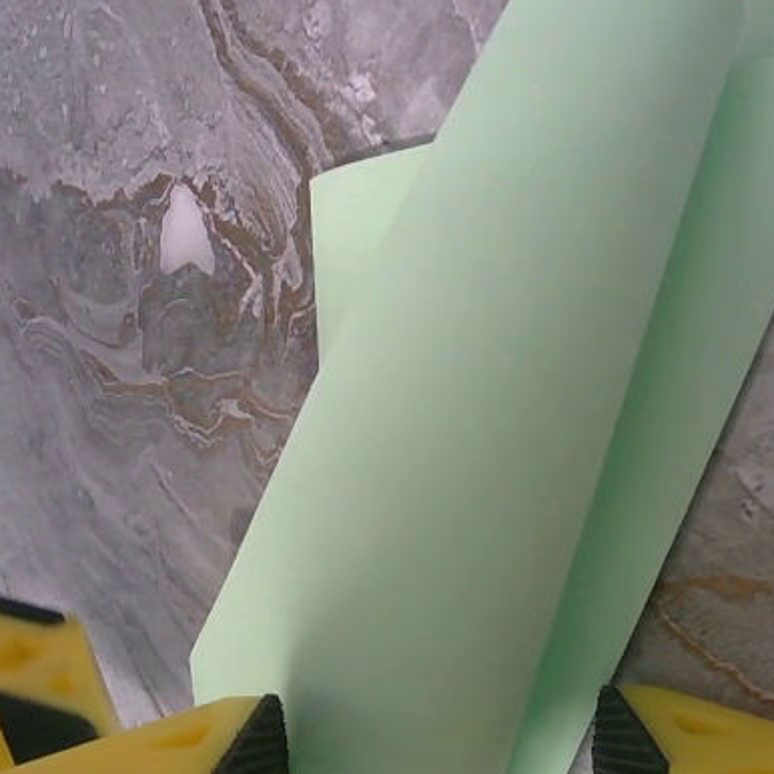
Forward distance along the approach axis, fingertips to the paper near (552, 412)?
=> About 0.8 centimeters.
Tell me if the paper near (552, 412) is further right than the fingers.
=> Yep
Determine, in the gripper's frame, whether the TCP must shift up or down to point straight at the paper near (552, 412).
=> Up.
